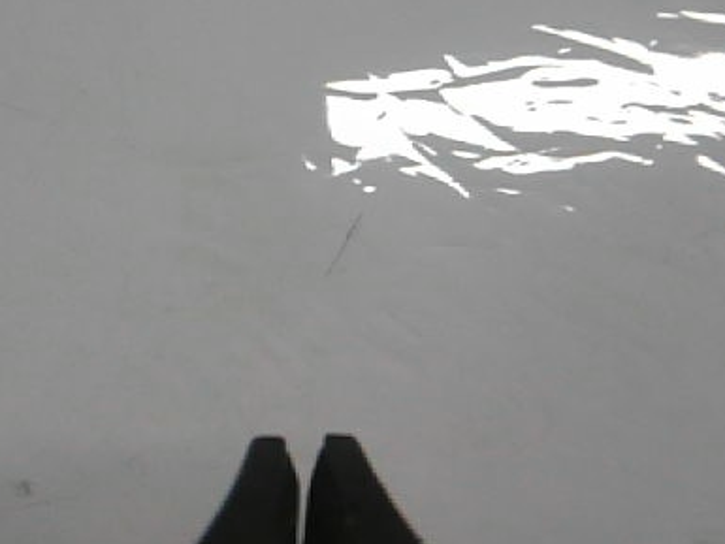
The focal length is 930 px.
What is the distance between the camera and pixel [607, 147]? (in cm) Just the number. 22.2
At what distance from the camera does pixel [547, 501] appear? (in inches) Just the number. 7.4
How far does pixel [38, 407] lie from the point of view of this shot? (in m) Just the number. 0.193
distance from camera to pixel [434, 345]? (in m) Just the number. 0.202
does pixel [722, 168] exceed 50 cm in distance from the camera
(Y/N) N.
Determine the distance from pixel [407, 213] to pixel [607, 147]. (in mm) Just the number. 51
